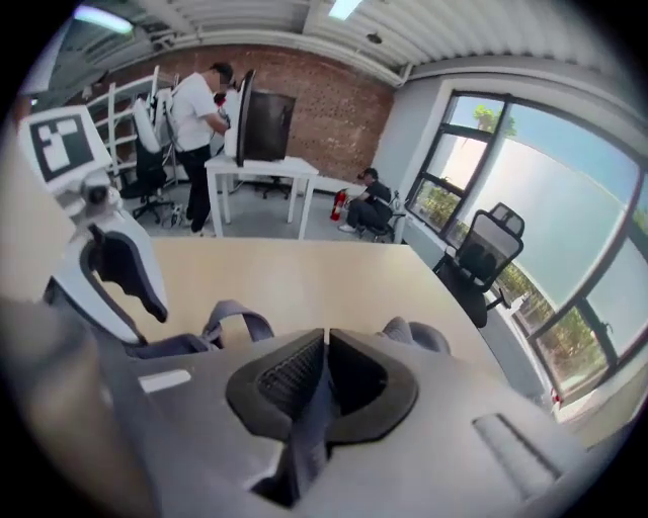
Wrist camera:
What distance is the spot at <415, 235> from the camera at? In meters, please. Leave out the unit. 1.98
Give the depth of the spot at <366, 119> relative to the camera. In meters, please. Leave out the unit. 2.22
I'm trying to figure out how much farther back the spot at <330, 209> is than the spot at <288, 221>. Any idea? In meters, please. Leave out the unit. 0.65
From this vantage point, how far off is the spot at <254, 209>? In meters, please. Leave out the unit. 1.91
